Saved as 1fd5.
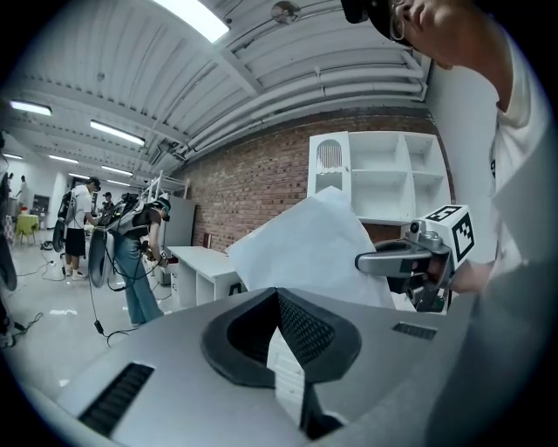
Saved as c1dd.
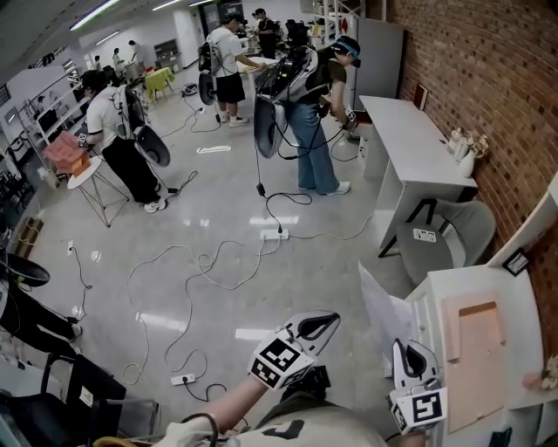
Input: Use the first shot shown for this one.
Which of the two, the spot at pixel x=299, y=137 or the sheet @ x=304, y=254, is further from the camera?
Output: The spot at pixel x=299, y=137.
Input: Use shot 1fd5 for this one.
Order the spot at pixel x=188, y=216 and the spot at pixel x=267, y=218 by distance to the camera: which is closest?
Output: The spot at pixel x=267, y=218.
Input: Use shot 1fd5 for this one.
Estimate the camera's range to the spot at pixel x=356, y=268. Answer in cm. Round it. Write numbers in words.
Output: Seventeen centimetres.
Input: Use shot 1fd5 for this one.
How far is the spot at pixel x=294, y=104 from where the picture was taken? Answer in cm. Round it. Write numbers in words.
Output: One hundred nineteen centimetres.
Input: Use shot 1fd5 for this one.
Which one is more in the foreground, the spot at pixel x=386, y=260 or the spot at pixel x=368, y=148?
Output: The spot at pixel x=386, y=260.
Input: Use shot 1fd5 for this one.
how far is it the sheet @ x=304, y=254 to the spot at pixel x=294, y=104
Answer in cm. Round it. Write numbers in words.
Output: One hundred seventy-four centimetres.
